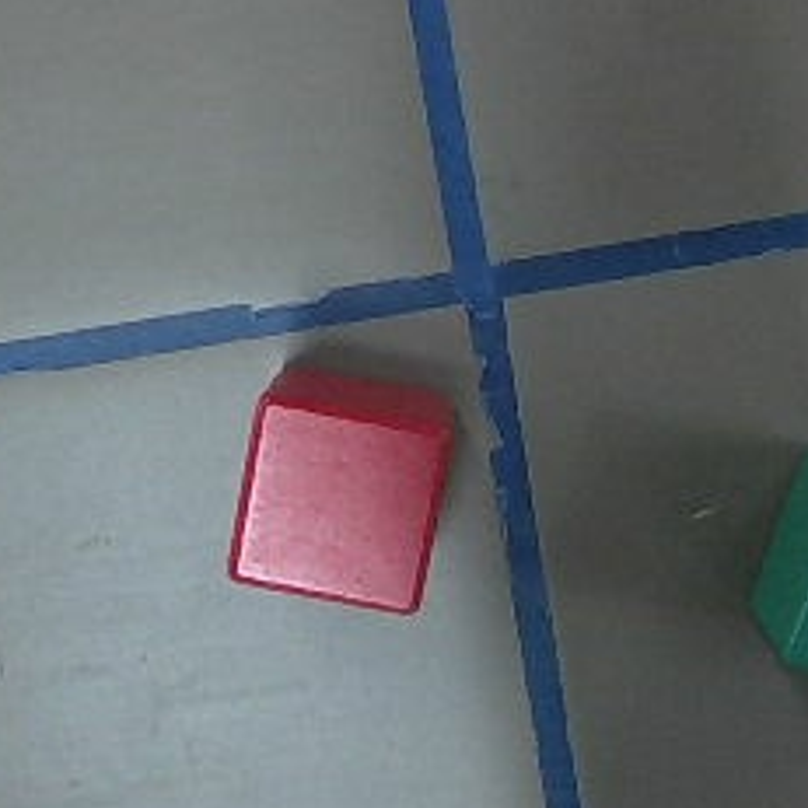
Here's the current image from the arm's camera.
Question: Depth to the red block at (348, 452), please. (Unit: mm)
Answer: approx. 397 mm

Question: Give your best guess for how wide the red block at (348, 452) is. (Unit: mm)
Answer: approx. 48 mm

